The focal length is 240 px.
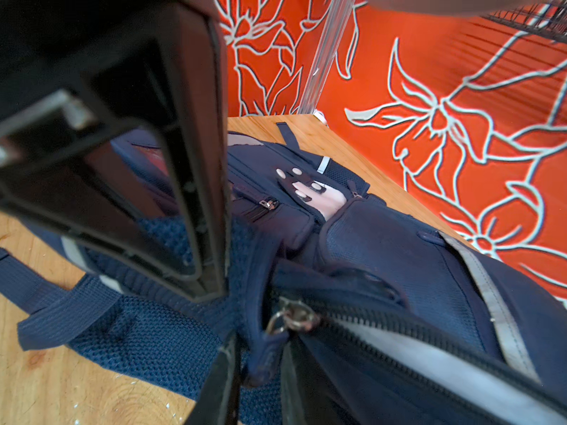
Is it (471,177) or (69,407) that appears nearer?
(69,407)

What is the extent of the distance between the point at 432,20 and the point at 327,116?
28.1cm

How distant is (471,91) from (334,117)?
294 millimetres

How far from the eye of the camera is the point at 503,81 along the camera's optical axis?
1.355ft

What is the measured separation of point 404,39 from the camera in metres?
0.499

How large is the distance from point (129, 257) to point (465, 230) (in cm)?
57.8

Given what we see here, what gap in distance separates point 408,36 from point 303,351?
60.7cm

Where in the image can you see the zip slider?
[291, 317]

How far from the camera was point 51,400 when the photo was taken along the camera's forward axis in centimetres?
16.1

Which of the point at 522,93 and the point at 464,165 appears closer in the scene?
the point at 522,93

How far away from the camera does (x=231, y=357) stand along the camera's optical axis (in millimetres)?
76

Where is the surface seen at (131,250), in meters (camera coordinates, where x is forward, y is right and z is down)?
(0.072, -0.049, 0.011)

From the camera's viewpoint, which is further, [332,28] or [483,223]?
[332,28]

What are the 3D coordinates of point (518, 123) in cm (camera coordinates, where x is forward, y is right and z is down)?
(41.2, 37.0, -13.3)

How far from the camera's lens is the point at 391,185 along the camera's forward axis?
530 mm

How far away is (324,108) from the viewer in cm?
68.4

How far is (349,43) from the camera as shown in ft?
1.927

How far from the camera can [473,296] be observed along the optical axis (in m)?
0.169
